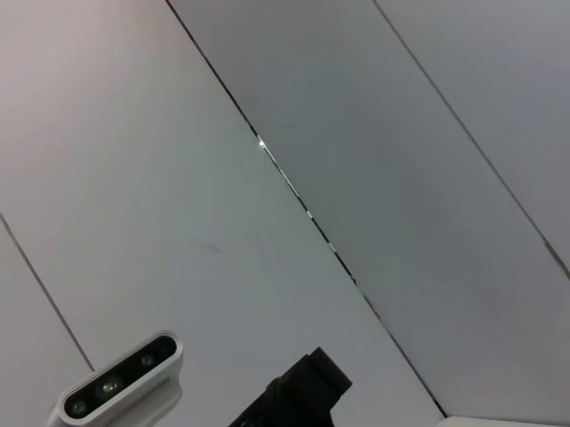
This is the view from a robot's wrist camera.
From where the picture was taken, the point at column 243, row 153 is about 946 mm away.
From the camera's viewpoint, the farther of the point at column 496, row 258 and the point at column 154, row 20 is the point at column 154, row 20.
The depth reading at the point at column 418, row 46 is 630 mm.
